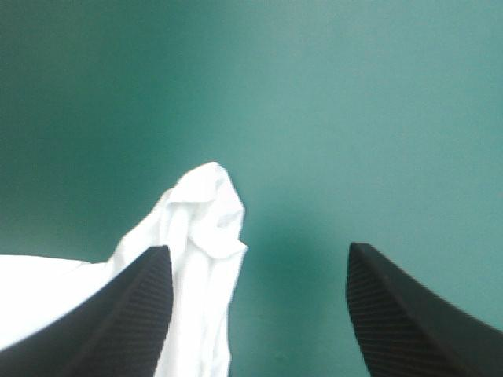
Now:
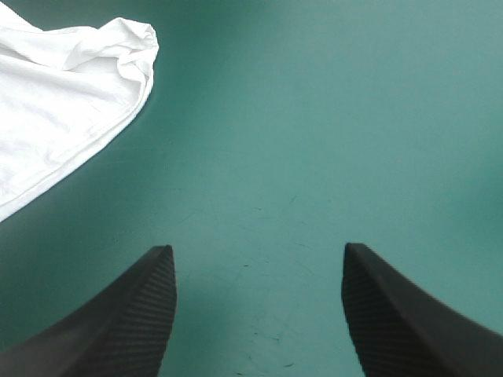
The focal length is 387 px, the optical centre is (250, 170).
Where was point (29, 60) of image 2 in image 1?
out of view
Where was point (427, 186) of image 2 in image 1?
[444, 276]
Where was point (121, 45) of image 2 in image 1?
out of view
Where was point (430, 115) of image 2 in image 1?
[422, 139]
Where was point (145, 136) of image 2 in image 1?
out of view
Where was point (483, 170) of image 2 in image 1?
out of view
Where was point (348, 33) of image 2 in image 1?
[245, 39]
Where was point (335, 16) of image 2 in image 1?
[217, 16]
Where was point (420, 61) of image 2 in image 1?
[383, 39]
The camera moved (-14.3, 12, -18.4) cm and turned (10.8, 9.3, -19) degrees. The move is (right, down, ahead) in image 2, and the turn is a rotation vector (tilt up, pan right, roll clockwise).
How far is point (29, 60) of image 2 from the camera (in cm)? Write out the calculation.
Same point in image 1: out of view, so can't triangulate
Depth by eye ≈ 37.7 cm
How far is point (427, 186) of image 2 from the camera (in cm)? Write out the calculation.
Same point in image 1: (444, 276)
Lens distortion: small
Without the rotation = (444, 276) rotated by (-10.8, -9.3, 19) degrees = (327, 400)
Parallax in y = 400 − 186 = 214 px
Pixels from centre = 400 − 170 = 230 px
Depth = (focal length × move down − pixels from centre × move ahead) / parallax = (387 × 12 − 230 × (-18.4)) / 214 = (4644 − (-4232)) / 214 = 8876 / 214 = 41.5 cm
